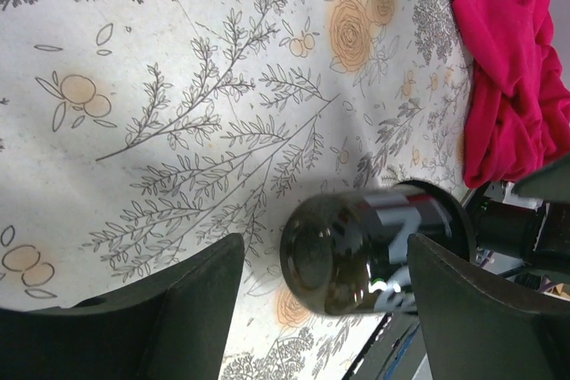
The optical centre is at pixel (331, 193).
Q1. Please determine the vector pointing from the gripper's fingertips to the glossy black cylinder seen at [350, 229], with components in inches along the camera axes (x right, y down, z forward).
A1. 0.4, -0.1, 0.6

